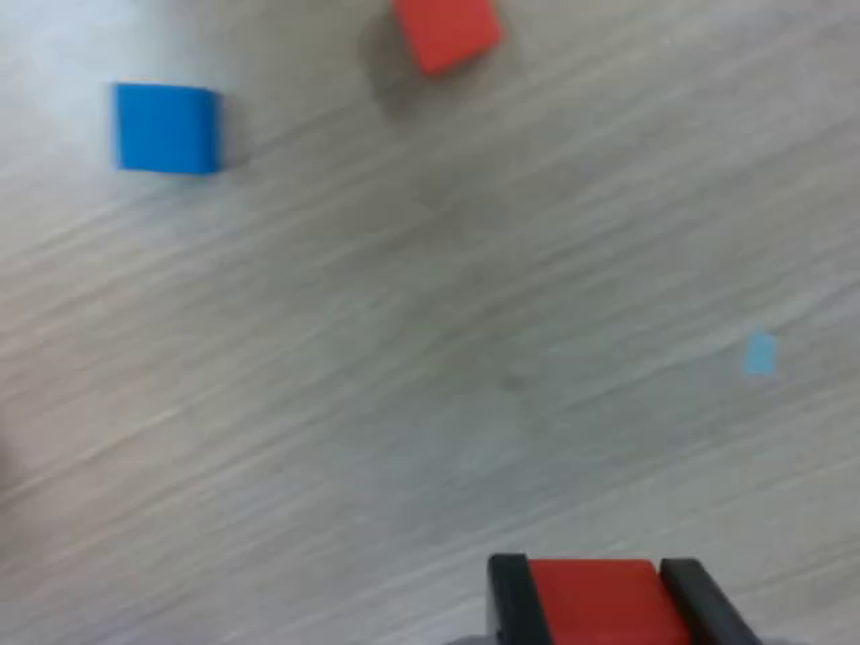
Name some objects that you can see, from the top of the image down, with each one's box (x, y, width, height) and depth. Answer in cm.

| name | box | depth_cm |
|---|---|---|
| blue cube | [114, 83, 106, 92] | 24.3 |
| light blue tape piece | [744, 332, 33, 43] | 29.3 |

